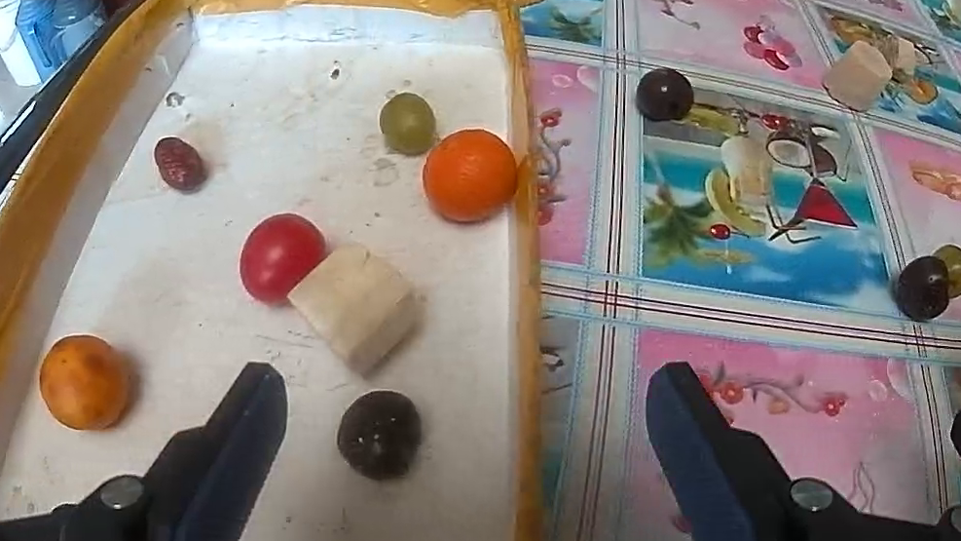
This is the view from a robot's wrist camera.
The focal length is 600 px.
(1) What is the distance between the red tomato near 281,258 and the dark round plum near 379,434, measured point to point in centimetres?
Solution: 6.8cm
(2) Planning a pinch grasp on the dark round plum near 379,434: how wide is it in centimetres?
Solution: 2.4cm
